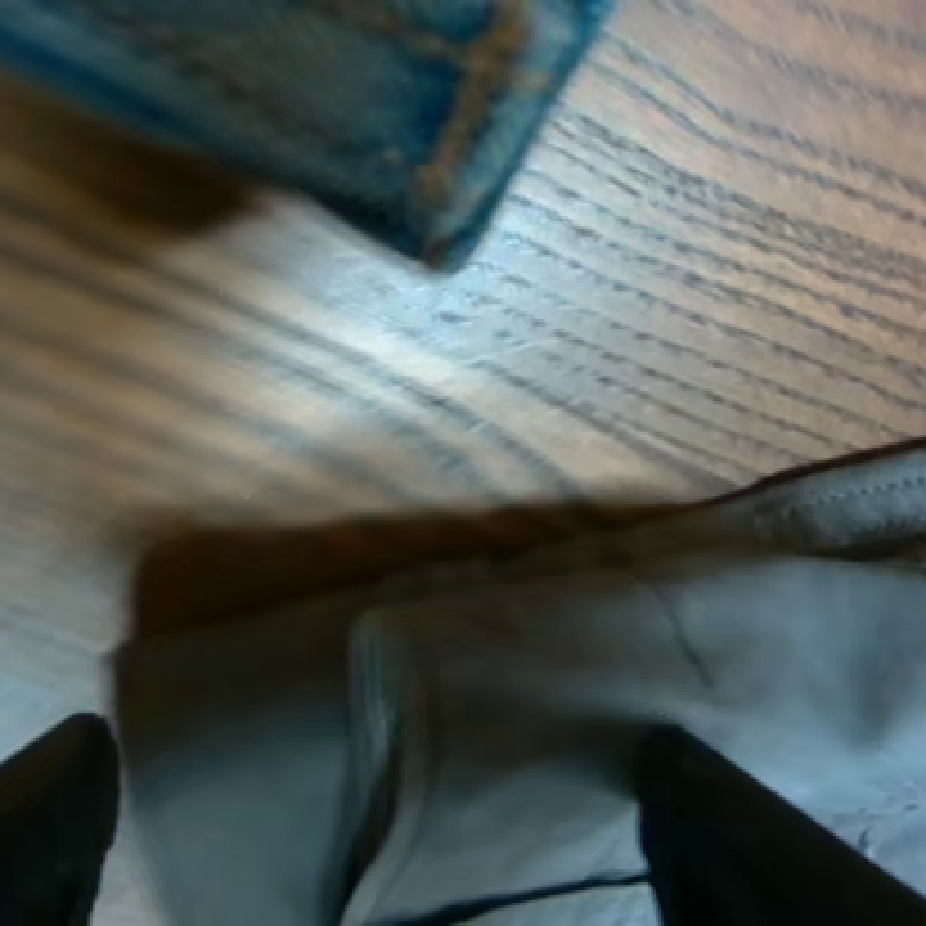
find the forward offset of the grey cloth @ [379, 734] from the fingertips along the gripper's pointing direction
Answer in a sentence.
The grey cloth @ [379, 734] lies ahead of the gripper tips, along the gripper axis, by 0.007 metres.
